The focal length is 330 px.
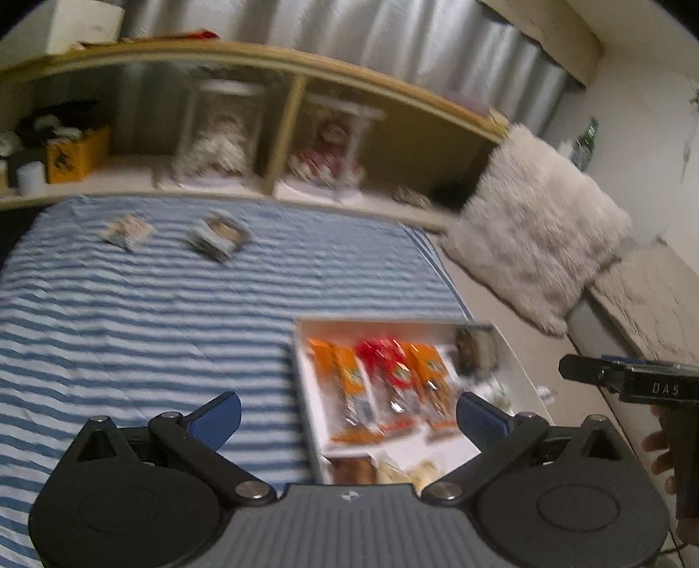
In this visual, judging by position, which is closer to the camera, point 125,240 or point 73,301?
point 73,301

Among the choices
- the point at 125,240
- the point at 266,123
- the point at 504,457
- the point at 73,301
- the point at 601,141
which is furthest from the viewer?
the point at 601,141

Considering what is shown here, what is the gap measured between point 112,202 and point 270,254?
12.42 inches

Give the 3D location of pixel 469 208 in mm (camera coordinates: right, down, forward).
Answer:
(269, -248, 664)

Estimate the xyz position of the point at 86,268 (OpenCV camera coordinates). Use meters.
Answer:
(-0.345, -0.068, 0.323)

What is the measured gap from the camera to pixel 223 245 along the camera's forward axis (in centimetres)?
41.8

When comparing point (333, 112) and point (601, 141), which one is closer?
point (333, 112)

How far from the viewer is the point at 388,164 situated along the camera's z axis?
0.854 metres

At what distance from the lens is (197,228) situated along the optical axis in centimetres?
41.9

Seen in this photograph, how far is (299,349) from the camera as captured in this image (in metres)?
0.338

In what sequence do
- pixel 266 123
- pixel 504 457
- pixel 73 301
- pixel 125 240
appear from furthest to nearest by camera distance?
pixel 266 123, pixel 125 240, pixel 73 301, pixel 504 457

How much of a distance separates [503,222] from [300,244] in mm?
415

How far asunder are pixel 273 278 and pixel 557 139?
1.227 metres

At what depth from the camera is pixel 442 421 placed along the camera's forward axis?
0.351 meters

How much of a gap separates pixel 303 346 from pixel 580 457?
34.2 cm

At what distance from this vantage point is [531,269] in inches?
23.39

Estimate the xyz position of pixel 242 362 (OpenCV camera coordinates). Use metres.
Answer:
(-0.117, 0.047, 0.345)

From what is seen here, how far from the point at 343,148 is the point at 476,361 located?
488 millimetres

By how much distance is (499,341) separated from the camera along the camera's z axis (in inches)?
18.39

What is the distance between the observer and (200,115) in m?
0.468

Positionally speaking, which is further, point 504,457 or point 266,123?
point 266,123

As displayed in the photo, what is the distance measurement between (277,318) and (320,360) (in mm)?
83

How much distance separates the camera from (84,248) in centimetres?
34.3
